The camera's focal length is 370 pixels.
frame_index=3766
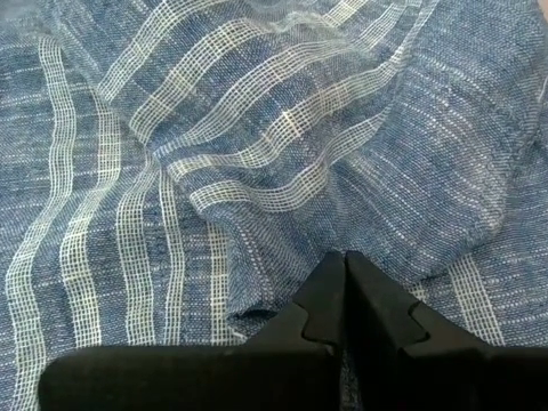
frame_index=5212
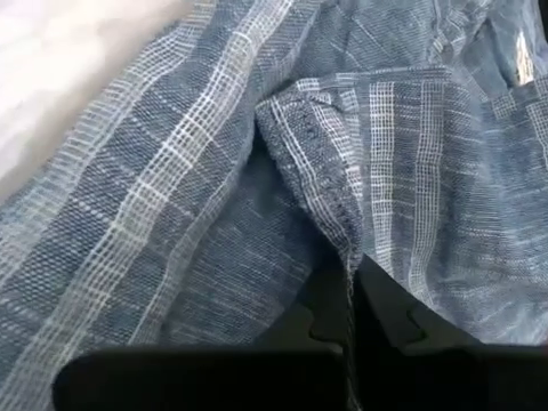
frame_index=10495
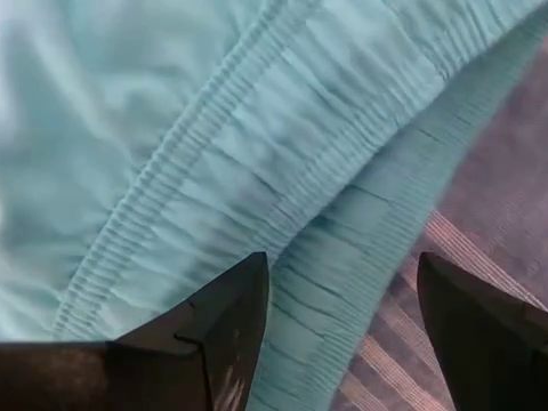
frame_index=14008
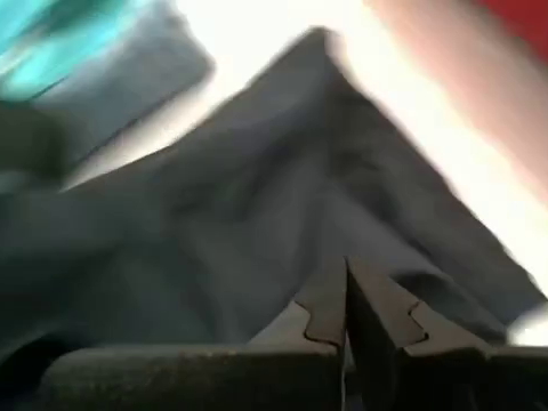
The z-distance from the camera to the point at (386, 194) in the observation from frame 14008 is 25.4 cm.
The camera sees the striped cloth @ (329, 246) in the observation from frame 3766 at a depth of 10.8 cm.
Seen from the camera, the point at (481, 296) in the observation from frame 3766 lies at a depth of 10.3 cm.
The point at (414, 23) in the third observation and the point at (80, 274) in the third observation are 12.6 cm apart.
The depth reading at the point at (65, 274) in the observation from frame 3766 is 10.4 cm.
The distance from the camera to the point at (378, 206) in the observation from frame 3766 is 11.0 cm.
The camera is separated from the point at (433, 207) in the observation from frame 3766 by 10.6 cm.
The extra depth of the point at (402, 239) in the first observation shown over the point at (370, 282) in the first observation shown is 2.2 cm.
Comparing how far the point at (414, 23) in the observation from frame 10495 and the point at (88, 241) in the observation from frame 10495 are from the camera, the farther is the point at (88, 241) in the observation from frame 10495.
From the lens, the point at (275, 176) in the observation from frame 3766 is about 10.9 cm away.
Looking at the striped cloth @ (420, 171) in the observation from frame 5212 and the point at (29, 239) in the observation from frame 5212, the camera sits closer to the point at (29, 239) in the observation from frame 5212.
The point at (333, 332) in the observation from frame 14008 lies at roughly 6.0 cm from the camera.
